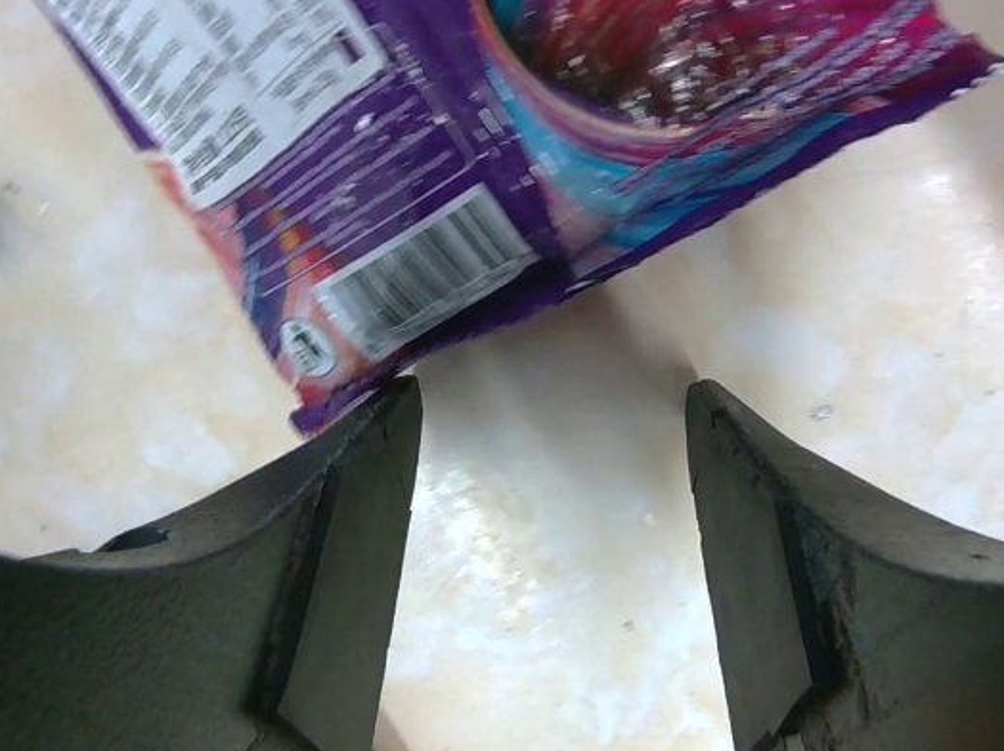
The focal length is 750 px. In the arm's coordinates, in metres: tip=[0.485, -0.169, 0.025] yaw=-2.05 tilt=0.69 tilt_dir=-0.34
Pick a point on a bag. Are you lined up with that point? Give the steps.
Bag: pixel (473, 190)
Going straight down, the gripper lands at: (555, 397)
Offset right in the picture ≈ -0.007 m
Offset up in the picture ≈ 0.042 m
Picture right, in the arm's axes = (cos(yaw), sin(yaw)) = (cos(-2.05), sin(-2.05)) = (-0.461, -0.887)
Picture up, in the arm's axes = (-sin(yaw), cos(yaw)) = (0.887, -0.461)
Move = offset right × picture right + offset up × picture up = -0.007 × (-0.461, -0.887) + 0.042 × (0.887, -0.461) = (0.040, -0.013) m
New position = tip + move = (0.485, -0.169) + (0.040, -0.013) = (0.525, -0.182) m
Length of the move = √(0.040² + (-0.013)²) = 0.042 m
Lined up (within 0.02 m)? 0.042 ≥ 0.02, so no
